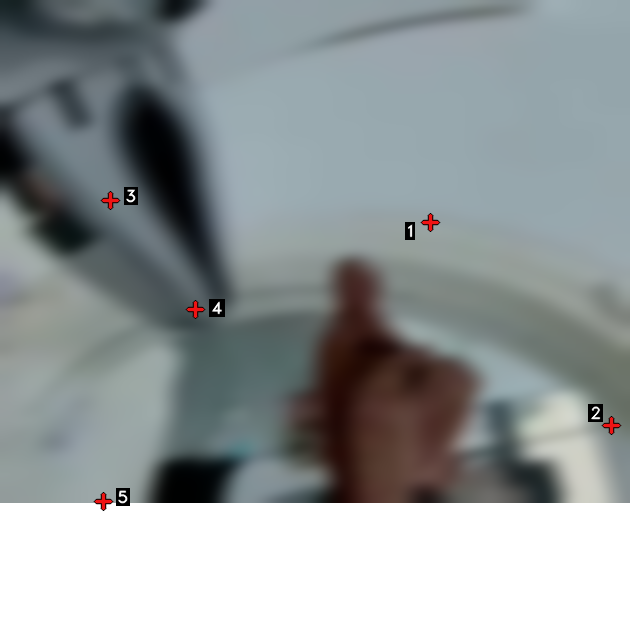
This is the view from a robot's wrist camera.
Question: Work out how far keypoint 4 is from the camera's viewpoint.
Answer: 12.3 centimeters, roughly.

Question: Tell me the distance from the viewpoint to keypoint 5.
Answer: That's 44.7 centimeters.

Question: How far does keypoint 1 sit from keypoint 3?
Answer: 16.5 centimeters

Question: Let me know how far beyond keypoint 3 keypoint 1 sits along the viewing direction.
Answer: Around 10.4 centimeters, I think.

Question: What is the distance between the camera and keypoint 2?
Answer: Its depth is about 11.5 centimeters.

